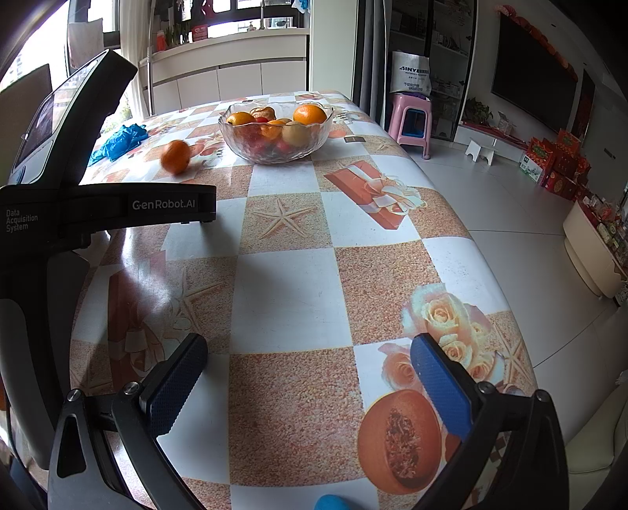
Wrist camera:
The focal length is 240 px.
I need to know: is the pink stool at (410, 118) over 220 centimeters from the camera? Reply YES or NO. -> NO
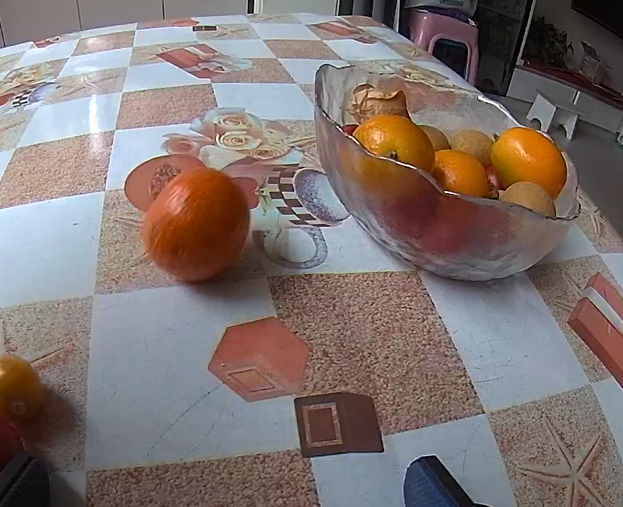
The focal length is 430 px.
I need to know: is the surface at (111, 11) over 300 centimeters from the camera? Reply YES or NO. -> NO
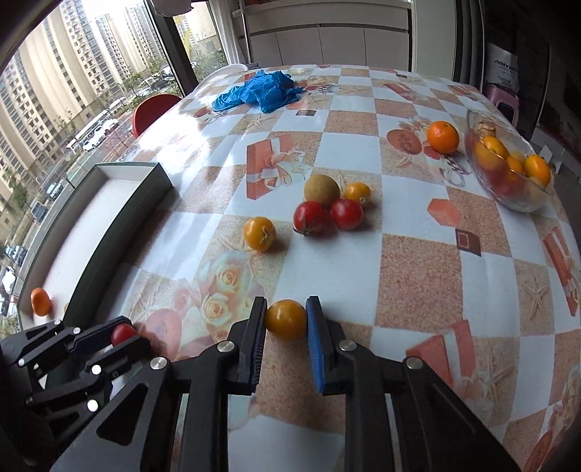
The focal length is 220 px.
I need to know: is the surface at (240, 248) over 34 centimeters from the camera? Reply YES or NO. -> NO
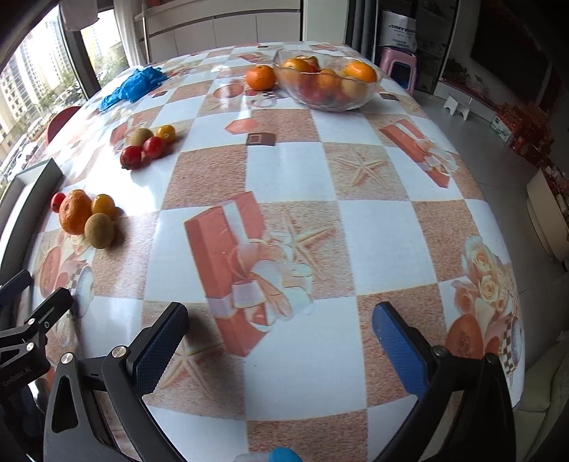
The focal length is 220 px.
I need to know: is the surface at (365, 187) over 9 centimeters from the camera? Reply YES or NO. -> YES
